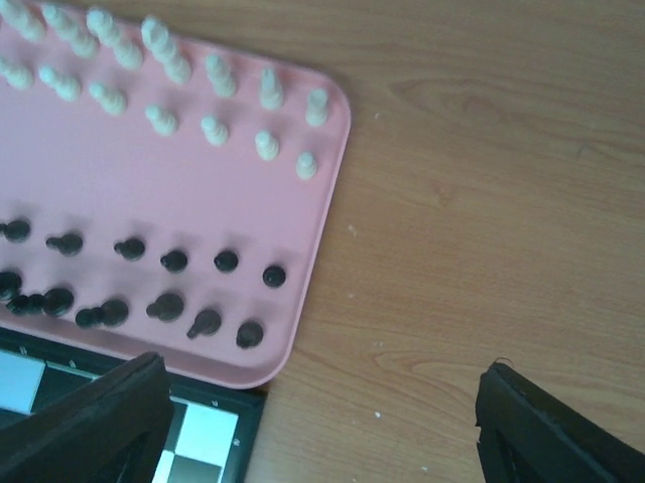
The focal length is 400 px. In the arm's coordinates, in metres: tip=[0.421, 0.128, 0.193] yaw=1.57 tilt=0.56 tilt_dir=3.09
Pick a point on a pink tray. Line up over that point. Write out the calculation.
Pink tray: pixel (84, 170)
Spot straight below the gripper: (319, 318)
Error right in the image ~ -0.167 m
Error up in the image ~ 0.102 m
Image right, in the arm's axes = (cos(yaw), sin(yaw)) = (cos(1.57), sin(1.57)) = (0.001, 1.000)
Image up, in the arm's axes = (-sin(yaw), cos(yaw)) = (-1.000, 0.001)
Move = error right * image right + error up * image up = -0.167 * (0.001, 1.000) + 0.102 * (-1.000, 0.001) = (-0.102, -0.167) m
Goal = tip + move = (0.421, 0.128) + (-0.102, -0.167) = (0.319, -0.039) m
Distance to move = sqrt((-0.102)**2 + (-0.167)**2) = 0.196 m
Lined up before the move (within 0.02 m)? 0.196 >= 0.02, so no
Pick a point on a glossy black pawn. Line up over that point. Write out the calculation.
Glossy black pawn: pixel (166, 309)
Spot straight below the gripper: (319, 318)
Error right in the image ~ -0.101 m
Error up in the image ~ 0.007 m
Image right, in the arm's axes = (cos(yaw), sin(yaw)) = (cos(1.57), sin(1.57)) = (0.001, 1.000)
Image up, in the arm's axes = (-sin(yaw), cos(yaw)) = (-1.000, 0.001)
Move = error right * image right + error up * image up = -0.101 * (0.001, 1.000) + 0.007 * (-1.000, 0.001) = (-0.007, -0.101) m
Goal = tip + move = (0.421, 0.128) + (-0.007, -0.101) = (0.414, 0.027) m
Distance to move = sqrt((-0.007)**2 + (-0.101)**2) = 0.101 m
Lined up before the move (within 0.02 m)? 0.101 >= 0.02, so no
